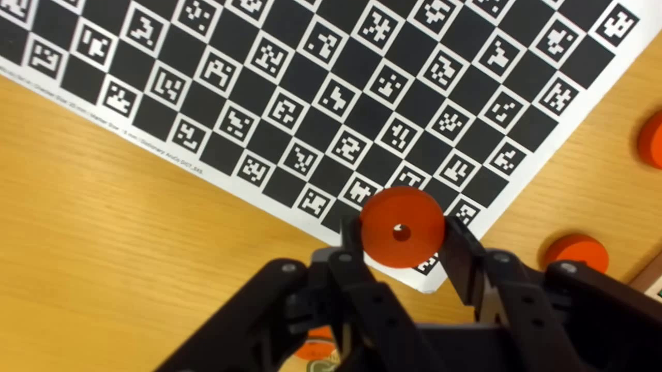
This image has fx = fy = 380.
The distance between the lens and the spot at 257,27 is 19 cm.
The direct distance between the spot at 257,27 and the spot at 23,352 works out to 28 cm.
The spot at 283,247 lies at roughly 24 cm from the camera.
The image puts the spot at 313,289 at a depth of 12 cm.
